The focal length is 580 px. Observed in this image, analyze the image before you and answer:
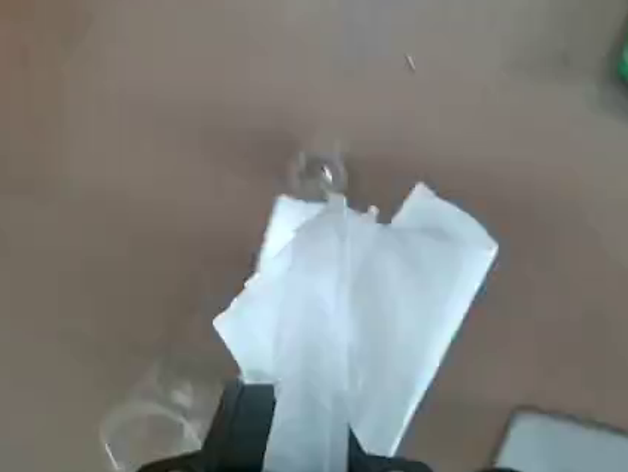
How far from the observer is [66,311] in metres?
0.53

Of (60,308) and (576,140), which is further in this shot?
(60,308)

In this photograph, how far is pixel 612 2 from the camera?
40.3 cm

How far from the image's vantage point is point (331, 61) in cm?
43.8

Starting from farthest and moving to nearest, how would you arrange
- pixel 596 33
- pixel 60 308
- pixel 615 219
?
pixel 60 308 → pixel 615 219 → pixel 596 33

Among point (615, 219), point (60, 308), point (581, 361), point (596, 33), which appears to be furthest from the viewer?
point (60, 308)

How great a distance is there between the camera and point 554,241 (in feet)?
1.50

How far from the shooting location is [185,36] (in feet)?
1.46

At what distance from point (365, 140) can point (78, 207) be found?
252mm

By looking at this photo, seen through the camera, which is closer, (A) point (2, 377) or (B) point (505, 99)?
(B) point (505, 99)

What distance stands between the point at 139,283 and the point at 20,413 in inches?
7.72

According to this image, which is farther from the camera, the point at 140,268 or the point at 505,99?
the point at 140,268

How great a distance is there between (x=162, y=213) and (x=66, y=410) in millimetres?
230

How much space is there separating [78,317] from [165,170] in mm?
167

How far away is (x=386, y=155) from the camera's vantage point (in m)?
0.45

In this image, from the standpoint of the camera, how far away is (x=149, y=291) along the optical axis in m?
0.51

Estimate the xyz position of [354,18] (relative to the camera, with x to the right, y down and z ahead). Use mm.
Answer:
(31, -162, 427)

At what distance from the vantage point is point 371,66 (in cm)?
43.5

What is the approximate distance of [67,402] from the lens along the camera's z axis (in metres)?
0.56

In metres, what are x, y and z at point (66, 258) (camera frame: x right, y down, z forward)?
(-0.219, 0.020, 0.512)

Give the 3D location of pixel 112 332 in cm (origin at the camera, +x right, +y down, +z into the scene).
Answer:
(-18.4, 8.8, 52.9)

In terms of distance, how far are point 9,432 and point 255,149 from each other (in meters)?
0.39

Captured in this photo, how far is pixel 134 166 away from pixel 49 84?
0.09 m
